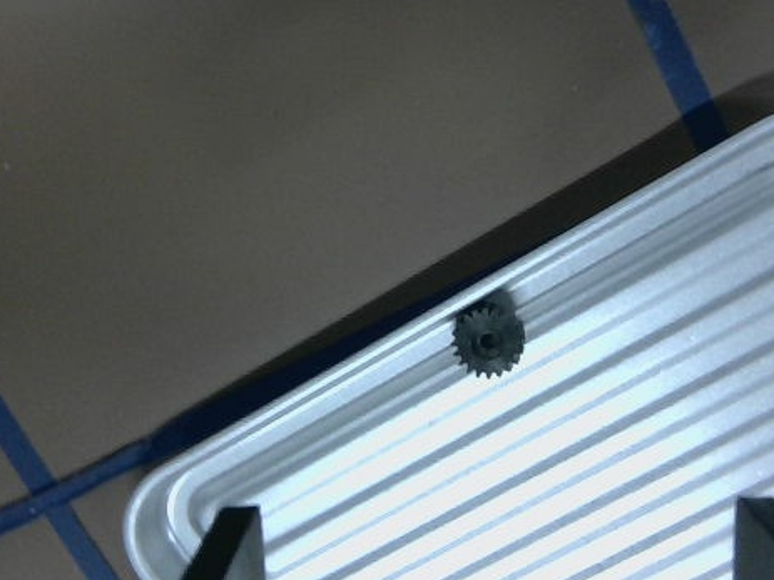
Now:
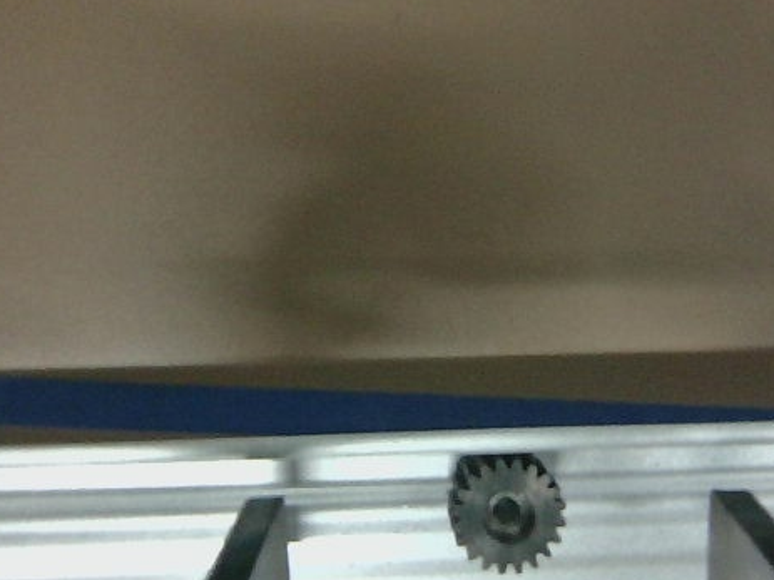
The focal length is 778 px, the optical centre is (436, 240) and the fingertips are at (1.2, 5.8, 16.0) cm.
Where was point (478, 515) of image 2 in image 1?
[469, 352]
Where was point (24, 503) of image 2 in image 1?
[240, 472]
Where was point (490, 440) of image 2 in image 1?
[466, 298]
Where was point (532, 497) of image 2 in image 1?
[495, 326]
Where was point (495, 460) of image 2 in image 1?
[467, 316]
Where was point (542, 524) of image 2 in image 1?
[508, 340]
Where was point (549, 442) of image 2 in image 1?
[497, 284]
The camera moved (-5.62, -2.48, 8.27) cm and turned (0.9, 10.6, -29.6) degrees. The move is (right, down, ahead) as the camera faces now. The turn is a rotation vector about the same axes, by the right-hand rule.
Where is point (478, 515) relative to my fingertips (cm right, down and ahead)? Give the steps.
Same point in image 1: (469, 352)
Lens distortion: small
With the camera's turn undone = (469, 352) rotated by (-0.9, -10.6, 29.6) degrees = (266, 331)
Disparity in x = 266 − 478 = -212 px
Pixels from centre = 266 − 436 = -170 px
Depth = (focal length × move right − pixels from centre × move ahead) / disparity = (778 × (-5.62) − (-170) × 8.27) / (-212) = (-4372.36 − (-1405.9)) / (-212) = -2966.46 / (-212) = 14.0 cm
Right of the camera = (x − centre x) × depth / focal length = (478 − 436) × 14.0 / 778 = 0.8 cm
Down from the camera = (y − centre y) × depth / focal length = (515 − 240) × 14.0 / 778 = 4.9 cm
Offset = (right, down, depth) − fingertips = (0.8, 4.9, 14.0) − (1.2, 5.8, 16.0) = (-0.4, -0.9, -2.0) cm
Would closing now pinch that exact spot? maybe
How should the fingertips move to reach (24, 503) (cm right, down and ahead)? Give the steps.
Same point in image 1: (240, 472)
Lens distortion: small
With the camera's turn undone = (240, 472) rotated by (-0.9, -10.6, 29.6) degrees = (-21, 327)
Disparity in y = 327 − 503 = -176 px
Pixels from centre = 327 − 240 = 87 px
Depth = (focal length × move down − pixels from centre × move ahead) / disparity = (778 × (-2.48) − 87 × 8.27) / (-176) = (-1929.44 − 719.49) / (-176) = -2648.93 / (-176) = 15.1 cm
Right of the camera = (x − centre x) × depth / focal length = (24 − 436) × 15.1 / 778 = -8.0 cm
Down from the camera = (y − centre y) × depth / focal length = (503 − 240) × 15.1 / 778 = 5.1 cm
Offset = (right, down, depth) − fingertips = (-8.0, 5.1, 15.1) − (1.2, 5.8, 16.0) = (-9.2, -0.7, -0.9) cm
Would closing now pinch that exact spot? no
